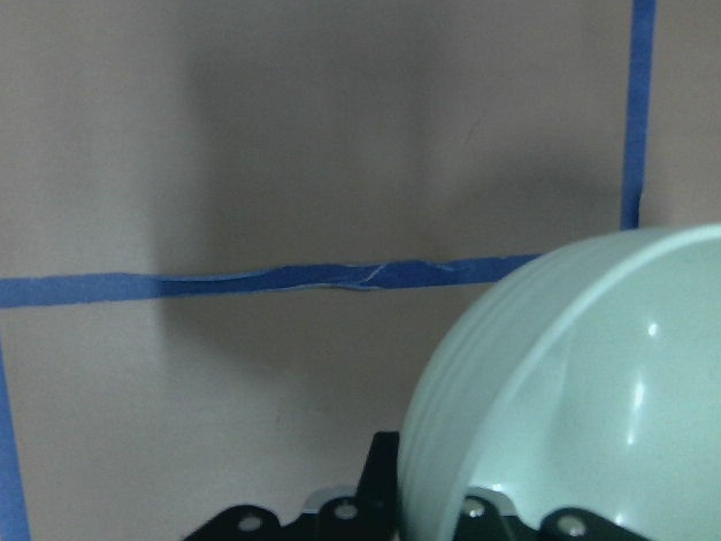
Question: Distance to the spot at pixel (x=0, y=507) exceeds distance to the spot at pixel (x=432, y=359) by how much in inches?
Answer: 1.9

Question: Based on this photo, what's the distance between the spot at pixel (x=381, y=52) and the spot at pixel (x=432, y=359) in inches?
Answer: 4.3

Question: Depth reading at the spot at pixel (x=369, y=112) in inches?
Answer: 7.4

